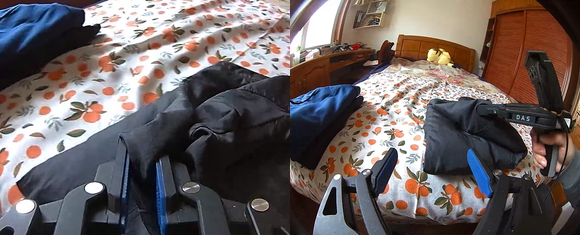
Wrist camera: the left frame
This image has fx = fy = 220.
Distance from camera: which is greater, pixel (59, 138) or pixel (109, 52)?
Pixel (109, 52)

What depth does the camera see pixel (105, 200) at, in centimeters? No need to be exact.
8 cm

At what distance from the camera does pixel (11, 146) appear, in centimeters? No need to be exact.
29 cm

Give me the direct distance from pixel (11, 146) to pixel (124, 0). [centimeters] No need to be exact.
61 cm

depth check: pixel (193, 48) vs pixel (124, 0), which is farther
Pixel (124, 0)

